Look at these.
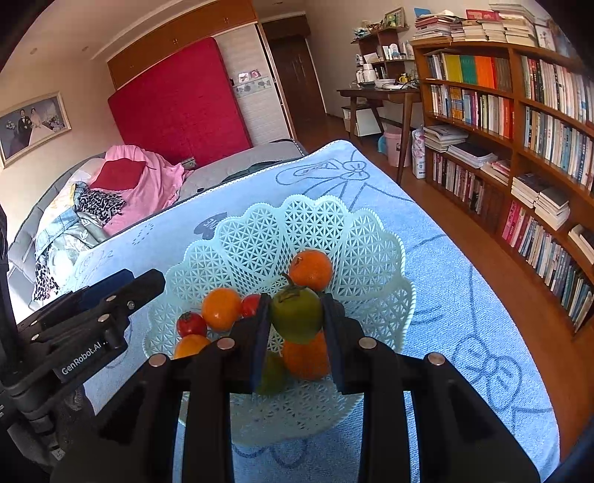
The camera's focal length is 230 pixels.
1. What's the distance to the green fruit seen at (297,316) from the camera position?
About 104 millimetres
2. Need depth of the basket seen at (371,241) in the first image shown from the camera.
About 174 millimetres
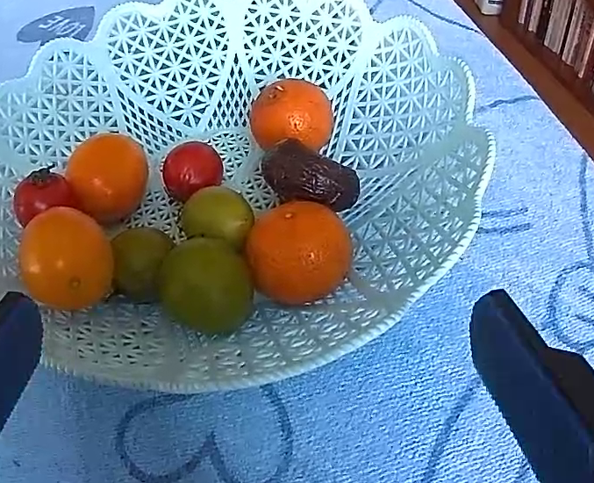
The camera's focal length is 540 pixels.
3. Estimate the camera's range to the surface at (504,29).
About 1690 millimetres
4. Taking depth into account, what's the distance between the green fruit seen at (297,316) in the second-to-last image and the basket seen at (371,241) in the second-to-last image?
About 98 millimetres
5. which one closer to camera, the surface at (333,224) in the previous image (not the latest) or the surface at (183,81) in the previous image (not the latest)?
The surface at (333,224) in the previous image (not the latest)
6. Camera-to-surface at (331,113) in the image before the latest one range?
About 4305 millimetres
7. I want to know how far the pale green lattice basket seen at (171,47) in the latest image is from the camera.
About 266 millimetres
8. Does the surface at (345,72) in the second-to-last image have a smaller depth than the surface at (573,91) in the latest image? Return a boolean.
False
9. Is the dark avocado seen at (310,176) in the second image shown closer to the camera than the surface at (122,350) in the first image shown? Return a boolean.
False
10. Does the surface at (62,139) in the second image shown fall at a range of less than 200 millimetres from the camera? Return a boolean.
False
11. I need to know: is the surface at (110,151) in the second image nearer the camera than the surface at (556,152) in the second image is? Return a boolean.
True
